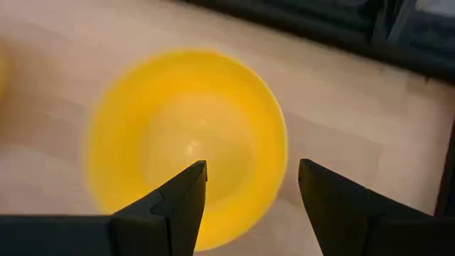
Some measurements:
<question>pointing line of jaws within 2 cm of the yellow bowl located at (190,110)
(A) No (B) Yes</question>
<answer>A</answer>
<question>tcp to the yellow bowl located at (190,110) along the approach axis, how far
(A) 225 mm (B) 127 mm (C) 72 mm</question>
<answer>C</answer>
